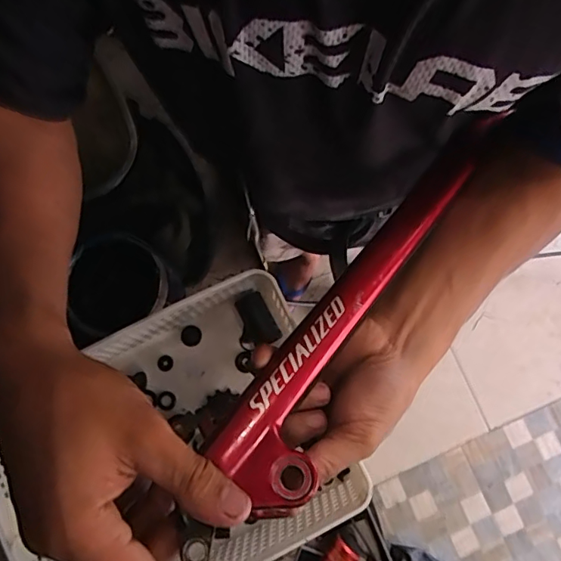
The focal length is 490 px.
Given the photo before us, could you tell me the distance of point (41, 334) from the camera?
241 millimetres

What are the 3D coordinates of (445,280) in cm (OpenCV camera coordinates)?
(11.8, 0.0, 35.0)

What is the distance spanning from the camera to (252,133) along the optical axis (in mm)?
366

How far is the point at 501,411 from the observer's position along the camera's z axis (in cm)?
143.4

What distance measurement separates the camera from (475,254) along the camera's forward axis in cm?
35.8

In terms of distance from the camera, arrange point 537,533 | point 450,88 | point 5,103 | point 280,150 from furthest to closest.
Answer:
point 537,533 → point 280,150 → point 5,103 → point 450,88

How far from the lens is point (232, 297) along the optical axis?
0.528 metres

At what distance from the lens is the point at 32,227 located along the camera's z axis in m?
0.298

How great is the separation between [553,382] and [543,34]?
1445mm

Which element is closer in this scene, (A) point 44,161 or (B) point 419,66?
(B) point 419,66

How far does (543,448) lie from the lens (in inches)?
55.38

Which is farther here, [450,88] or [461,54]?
[450,88]

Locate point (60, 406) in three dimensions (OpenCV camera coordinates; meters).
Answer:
(-0.099, 0.056, 0.219)

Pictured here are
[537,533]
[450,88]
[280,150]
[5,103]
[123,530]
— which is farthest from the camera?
[537,533]

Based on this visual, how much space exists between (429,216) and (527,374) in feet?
4.332

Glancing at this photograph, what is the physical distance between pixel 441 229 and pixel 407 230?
3.3 cm

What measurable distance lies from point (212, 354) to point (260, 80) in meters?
0.325

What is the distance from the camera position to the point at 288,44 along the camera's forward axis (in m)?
0.264

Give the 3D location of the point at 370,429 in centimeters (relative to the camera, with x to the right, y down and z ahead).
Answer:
(5.4, 9.1, 29.7)

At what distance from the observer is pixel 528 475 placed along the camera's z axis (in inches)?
54.75

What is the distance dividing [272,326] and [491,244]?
0.824 feet

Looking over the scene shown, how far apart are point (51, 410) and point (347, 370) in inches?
7.05
